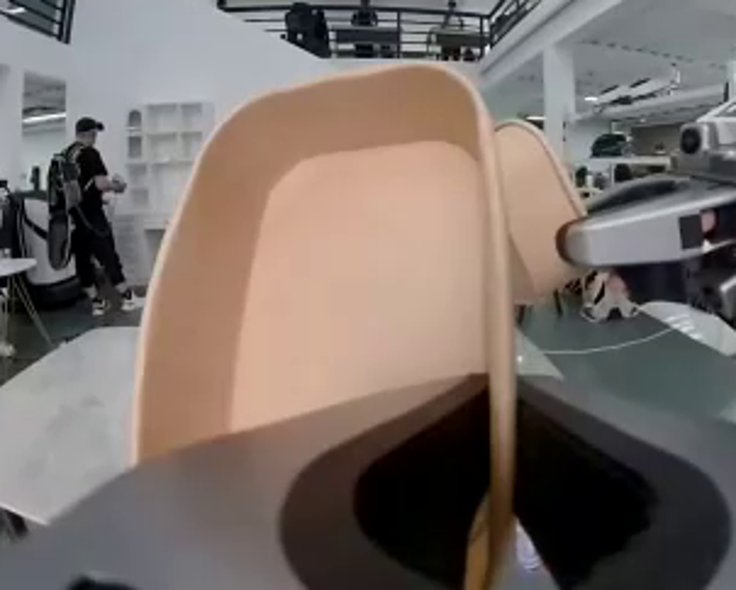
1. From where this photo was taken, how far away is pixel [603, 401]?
About 3.2 in.
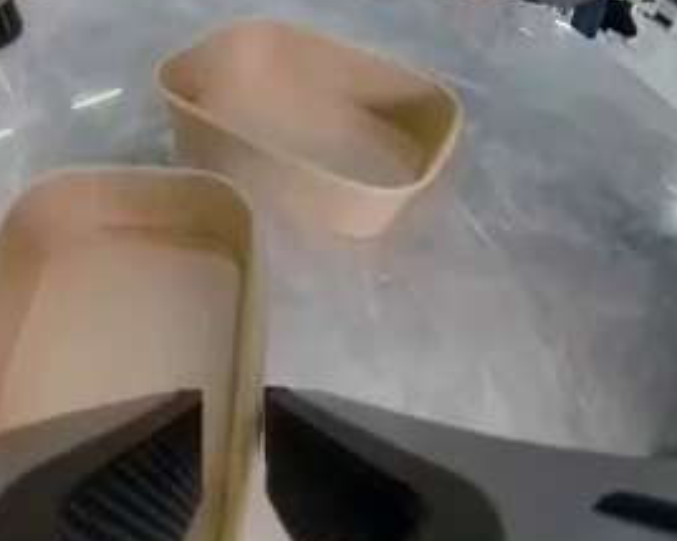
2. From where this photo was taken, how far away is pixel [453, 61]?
About 12.7 in.
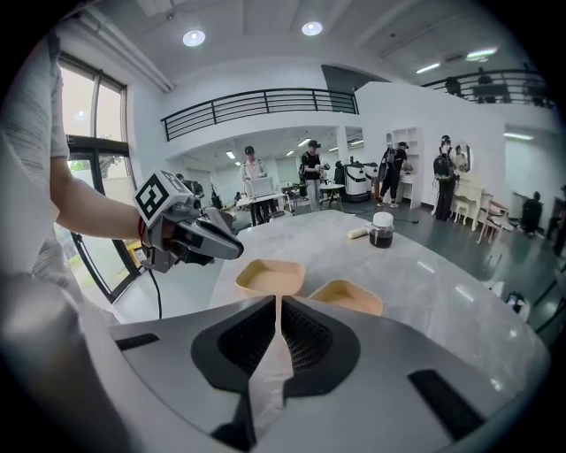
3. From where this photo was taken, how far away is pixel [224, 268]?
About 17.4 in.
